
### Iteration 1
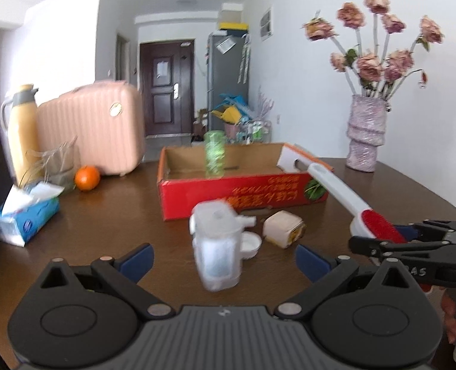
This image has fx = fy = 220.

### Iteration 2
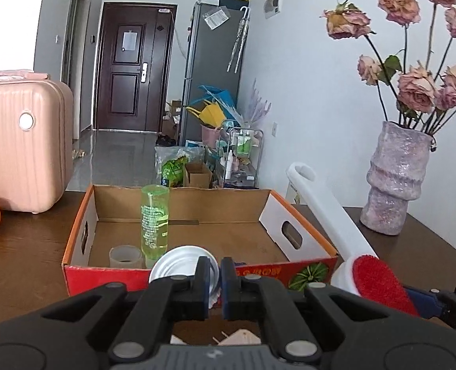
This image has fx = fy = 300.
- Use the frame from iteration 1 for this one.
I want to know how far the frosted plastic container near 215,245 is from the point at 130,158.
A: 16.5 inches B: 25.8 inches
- A: 16.5 inches
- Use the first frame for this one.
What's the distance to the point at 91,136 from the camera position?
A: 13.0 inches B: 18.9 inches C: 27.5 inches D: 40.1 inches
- B: 18.9 inches
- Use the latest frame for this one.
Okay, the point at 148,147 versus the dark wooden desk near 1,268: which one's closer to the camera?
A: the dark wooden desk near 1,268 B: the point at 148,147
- A: the dark wooden desk near 1,268
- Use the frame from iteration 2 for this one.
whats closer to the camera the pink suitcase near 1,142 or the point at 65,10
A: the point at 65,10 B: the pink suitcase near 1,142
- B: the pink suitcase near 1,142
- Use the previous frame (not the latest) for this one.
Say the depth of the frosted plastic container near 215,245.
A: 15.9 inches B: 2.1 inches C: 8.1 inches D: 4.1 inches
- C: 8.1 inches
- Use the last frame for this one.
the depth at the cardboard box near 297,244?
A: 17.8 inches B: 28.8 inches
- A: 17.8 inches
